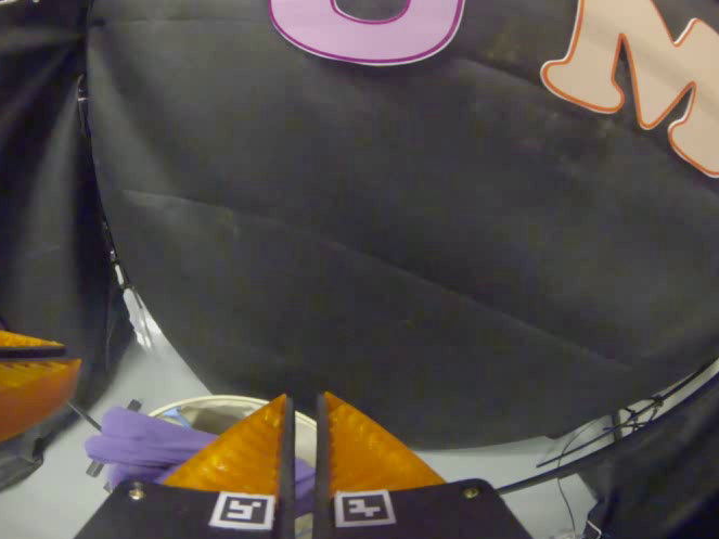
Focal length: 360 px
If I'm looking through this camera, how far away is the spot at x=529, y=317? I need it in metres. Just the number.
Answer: 0.536
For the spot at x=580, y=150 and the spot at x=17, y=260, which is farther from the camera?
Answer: spot at x=17, y=260
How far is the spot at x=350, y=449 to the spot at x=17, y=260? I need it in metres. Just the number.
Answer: 0.729
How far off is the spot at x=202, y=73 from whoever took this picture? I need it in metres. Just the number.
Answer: 0.391
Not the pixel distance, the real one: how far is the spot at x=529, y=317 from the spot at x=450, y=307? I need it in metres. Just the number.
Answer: 0.144
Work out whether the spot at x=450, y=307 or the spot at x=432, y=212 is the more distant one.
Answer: spot at x=450, y=307
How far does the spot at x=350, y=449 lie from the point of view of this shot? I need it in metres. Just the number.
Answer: 0.099
